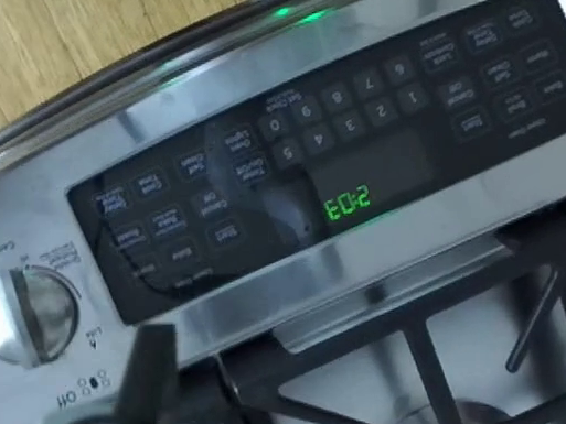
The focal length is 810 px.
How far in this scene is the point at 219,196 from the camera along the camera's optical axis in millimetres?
456

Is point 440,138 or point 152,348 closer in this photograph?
point 152,348

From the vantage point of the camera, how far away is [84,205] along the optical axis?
444mm

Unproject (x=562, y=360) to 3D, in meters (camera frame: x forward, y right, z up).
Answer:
(0.511, 0.174, -0.094)

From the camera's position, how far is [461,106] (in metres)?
0.47

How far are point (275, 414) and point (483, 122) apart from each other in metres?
0.21

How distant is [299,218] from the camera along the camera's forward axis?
462 millimetres

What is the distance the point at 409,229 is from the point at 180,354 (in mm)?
149

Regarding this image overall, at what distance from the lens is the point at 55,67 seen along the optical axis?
1.33 m

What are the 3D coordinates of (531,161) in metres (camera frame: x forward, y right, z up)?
(0.476, 0.141, 0.028)

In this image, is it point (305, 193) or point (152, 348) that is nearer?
point (152, 348)

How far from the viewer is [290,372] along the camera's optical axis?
45.6 centimetres

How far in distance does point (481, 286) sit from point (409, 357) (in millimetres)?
62

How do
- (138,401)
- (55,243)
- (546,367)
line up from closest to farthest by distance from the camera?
(138,401) → (55,243) → (546,367)

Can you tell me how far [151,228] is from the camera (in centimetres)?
45.1

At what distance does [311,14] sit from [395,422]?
25.2cm

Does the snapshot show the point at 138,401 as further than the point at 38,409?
No

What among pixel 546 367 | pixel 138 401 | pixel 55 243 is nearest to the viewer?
pixel 138 401

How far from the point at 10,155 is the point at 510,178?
0.948ft

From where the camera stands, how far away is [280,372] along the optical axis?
1.490ft

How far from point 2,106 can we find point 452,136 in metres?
1.03

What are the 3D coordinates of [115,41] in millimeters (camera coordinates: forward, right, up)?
(1350, -279, 282)

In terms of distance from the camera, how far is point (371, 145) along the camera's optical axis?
46.7 centimetres
